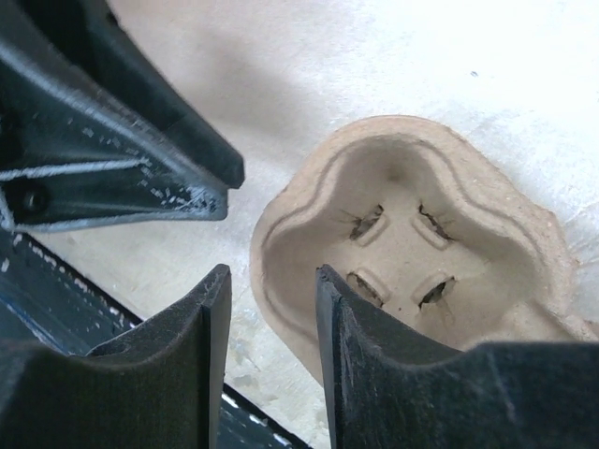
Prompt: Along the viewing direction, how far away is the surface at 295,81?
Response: ~22.2 centimeters

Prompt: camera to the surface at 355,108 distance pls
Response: ~21.3 centimeters

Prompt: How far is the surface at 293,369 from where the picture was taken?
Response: ~24.5 centimeters

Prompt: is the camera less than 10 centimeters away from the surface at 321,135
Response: nope

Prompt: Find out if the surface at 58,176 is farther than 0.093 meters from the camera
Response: yep

